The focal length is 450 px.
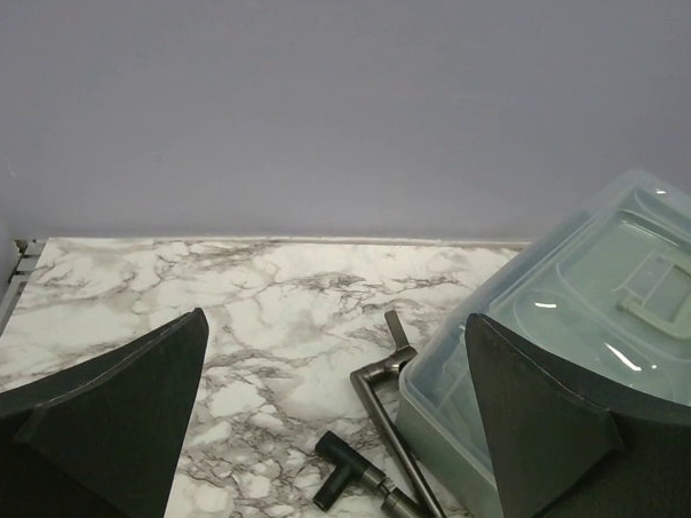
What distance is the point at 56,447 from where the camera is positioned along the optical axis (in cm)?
7.5

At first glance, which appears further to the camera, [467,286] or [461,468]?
[467,286]

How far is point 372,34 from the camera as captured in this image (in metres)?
0.499

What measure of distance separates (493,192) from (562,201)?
12.6 cm

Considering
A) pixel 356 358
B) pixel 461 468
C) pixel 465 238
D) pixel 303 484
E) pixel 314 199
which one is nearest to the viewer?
pixel 461 468

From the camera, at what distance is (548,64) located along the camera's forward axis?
0.546 meters

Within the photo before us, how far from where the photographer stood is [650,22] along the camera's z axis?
1.719 ft

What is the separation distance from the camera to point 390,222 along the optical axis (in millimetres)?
699

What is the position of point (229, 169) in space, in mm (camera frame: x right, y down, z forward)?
(-154, -118, 599)

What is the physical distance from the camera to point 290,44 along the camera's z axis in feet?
1.626

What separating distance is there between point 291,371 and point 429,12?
0.433 m

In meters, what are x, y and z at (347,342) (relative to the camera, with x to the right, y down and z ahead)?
(0.002, 0.106, 0.566)

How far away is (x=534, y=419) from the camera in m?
0.092

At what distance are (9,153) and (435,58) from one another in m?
0.520

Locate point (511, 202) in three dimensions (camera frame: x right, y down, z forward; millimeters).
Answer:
(262, -88, 700)

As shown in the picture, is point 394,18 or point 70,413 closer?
point 70,413

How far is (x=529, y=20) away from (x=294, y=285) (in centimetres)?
43.2

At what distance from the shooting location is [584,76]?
0.563 metres

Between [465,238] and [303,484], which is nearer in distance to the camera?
[303,484]

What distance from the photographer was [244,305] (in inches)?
23.06

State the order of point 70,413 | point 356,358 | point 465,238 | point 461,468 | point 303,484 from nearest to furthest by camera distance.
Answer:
point 70,413 → point 461,468 → point 303,484 → point 356,358 → point 465,238

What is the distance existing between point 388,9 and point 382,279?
13.45 inches

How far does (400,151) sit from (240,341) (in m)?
0.326
